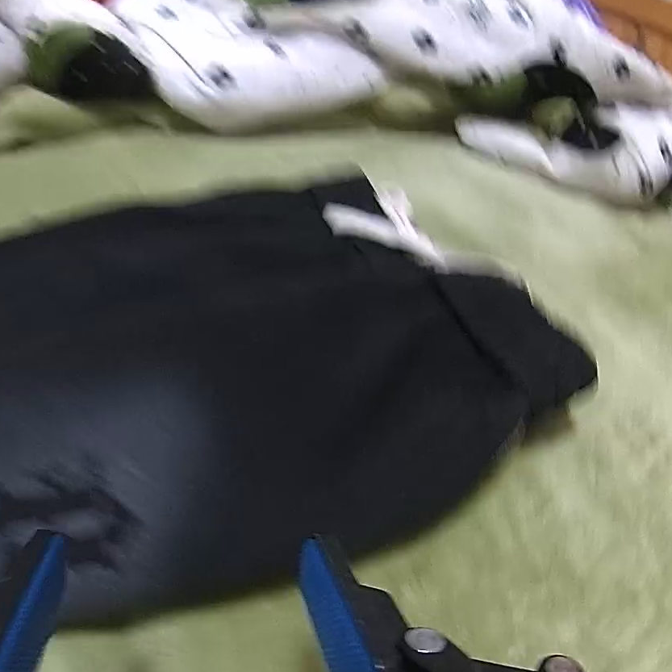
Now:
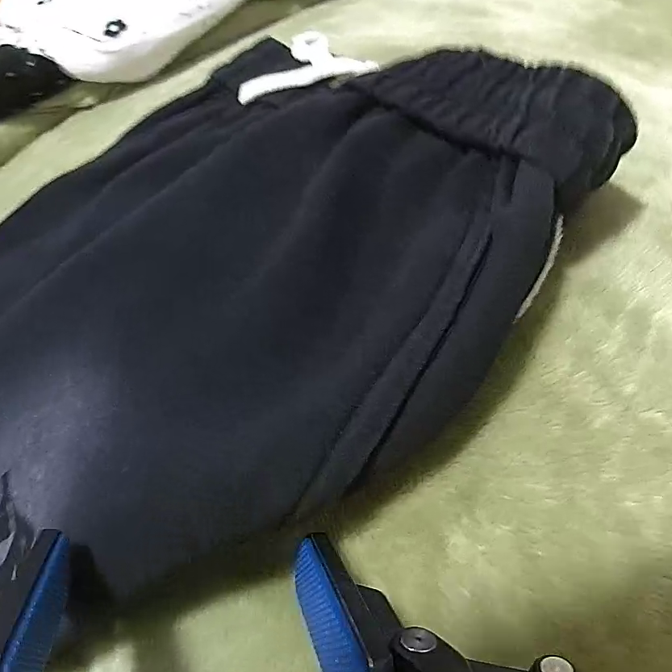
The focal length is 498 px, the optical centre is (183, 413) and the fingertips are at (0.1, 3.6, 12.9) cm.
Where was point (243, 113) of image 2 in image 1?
[329, 240]
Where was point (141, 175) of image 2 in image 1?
[222, 246]
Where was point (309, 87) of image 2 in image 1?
[389, 249]
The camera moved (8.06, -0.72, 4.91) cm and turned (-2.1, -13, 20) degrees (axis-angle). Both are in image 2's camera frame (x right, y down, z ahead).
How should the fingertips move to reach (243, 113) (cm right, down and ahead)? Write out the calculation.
Same point in image 1: (329, 240)
Lens distortion: large, but it mostly cancels out here
Corrected for the turn = (329, 240) rotated by (2.1, 13, -20) degrees = (382, 139)
Disparity in x = 382 - 243 = 139 px
Pixels from centre = 382 - 183 = 199 px
Depth = (focal length × move right - pixels from centre × move ahead) / disparity = (498 × 8.06 - 199 × 4.91) / 139 = (4013.88 - 977.09) / 139 = 3036.79 / 139 = 21.8 cm
Right of the camera ≈ 3.0 cm
Down from the camera ≈ -15.2 cm
Offset = (right, down, depth) - fingertips = (3.0, -15.2, 21.8) - (0.1, 3.6, 12.9) = (2.9, -18.8, 8.9) cm
Would closing now pinch that exact spot? no
